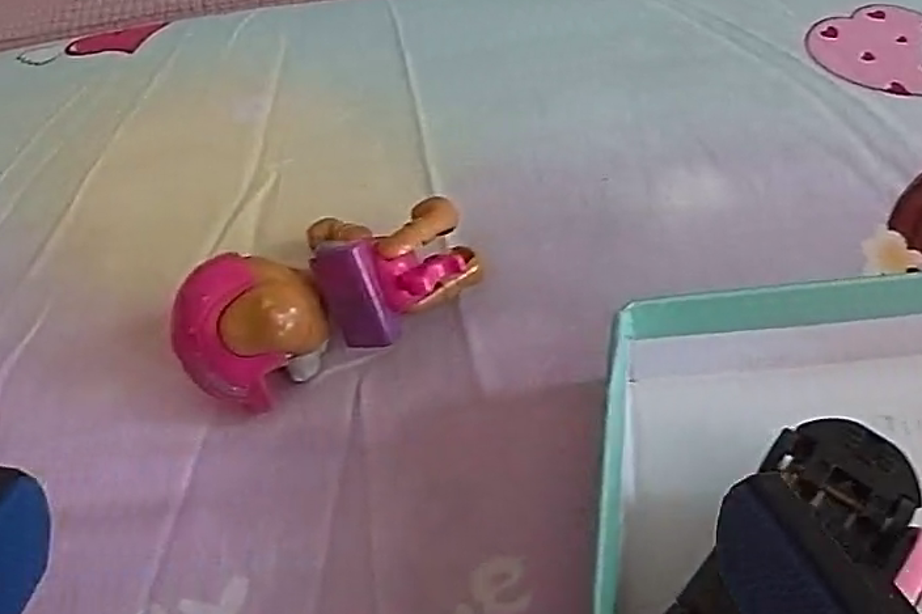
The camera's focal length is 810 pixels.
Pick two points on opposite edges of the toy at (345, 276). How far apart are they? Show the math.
Actual size ≈ 8.1 cm
Edges: (181, 364), (459, 217)
Size in pixels = √((459 − 181)² + (364 − 217)²) = 314 px
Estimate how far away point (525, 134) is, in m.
0.255
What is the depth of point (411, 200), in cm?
24.7
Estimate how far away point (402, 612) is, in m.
0.167
